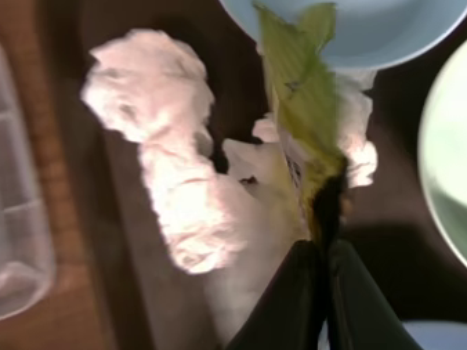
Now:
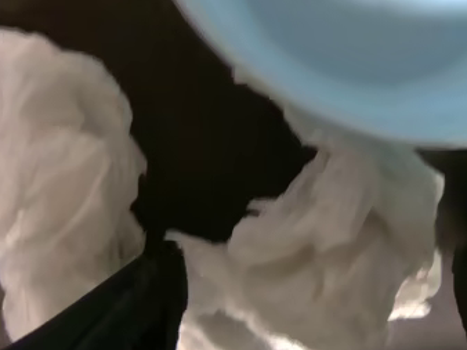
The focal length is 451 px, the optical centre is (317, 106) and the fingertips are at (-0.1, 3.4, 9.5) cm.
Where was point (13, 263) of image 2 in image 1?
[150, 145]
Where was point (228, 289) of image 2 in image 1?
[258, 163]
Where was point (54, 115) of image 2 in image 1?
[169, 71]
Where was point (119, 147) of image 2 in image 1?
[199, 87]
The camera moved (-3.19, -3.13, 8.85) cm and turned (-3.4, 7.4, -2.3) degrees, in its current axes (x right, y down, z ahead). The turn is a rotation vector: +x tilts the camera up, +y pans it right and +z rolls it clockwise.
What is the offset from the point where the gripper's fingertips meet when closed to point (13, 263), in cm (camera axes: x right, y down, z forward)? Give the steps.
Match in image 1: (150, 145)
Lens distortion: small
With the camera's turn undone = (150, 145) rotated by (3.4, -7.4, 2.3) degrees = (80, 111)
Shift in y = 111 − 263 = -152 px
Pixels from centre = 111 − 106 = 5 px
Depth = (focal length × move down − pixels from centre × move ahead) ÷ shift = (451 × (-3.13) − 5 × 8.85) ÷ (-152) = (-1411.63 − 44.25) ÷ (-152) = -1455.88 ÷ (-152) = 9.6 cm
Right of the camera = (x − centre x) × depth ÷ focal length = (13 − 317) × 9.6 ÷ 451 = -6.5 cm
Down from the camera = (y − centre y) × depth ÷ focal length = (263 − 106) × 9.6 ÷ 451 = 3.3 cm
Offset = (right, down, depth) − fingertips = (-6.5, 3.3, 9.6) − (-0.1, 3.4, 9.5) = (-6.4, -0.1, 0.1) cm
If I closed now, would that point be between the fingertips? no
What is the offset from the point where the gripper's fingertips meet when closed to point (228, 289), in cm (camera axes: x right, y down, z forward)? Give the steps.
Match in image 1: (258, 163)
Lens distortion: small
With the camera's turn undone = (258, 163) rotated by (3.4, -7.4, 2.3) degrees = (196, 133)
Shift in y = 133 − 289 = -156 px
Pixels from centre = 133 − 106 = 27 px
Depth = (focal length × move down − pixels from centre × move ahead) ÷ shift = (451 × (-3.13) − 27 × 8.85) ÷ (-156) = (-1411.63 − 238.95) ÷ (-156) = -1650.58 ÷ (-156) = 10.6 cm
Right of the camera = (x − centre x) × depth ÷ focal length = (228 − 317) × 10.6 ÷ 451 = -2.1 cm
Down from the camera = (y − centre y) × depth ÷ focal length = (289 − 106) × 10.6 ÷ 451 = 4.3 cm
Offset = (right, down, depth) − fingertips = (-2.1, 4.3, 10.6) − (-0.1, 3.4, 9.5) = (-2.0, 0.9, 1.1) cm
If I closed now, would that point be between the fingertips? maybe
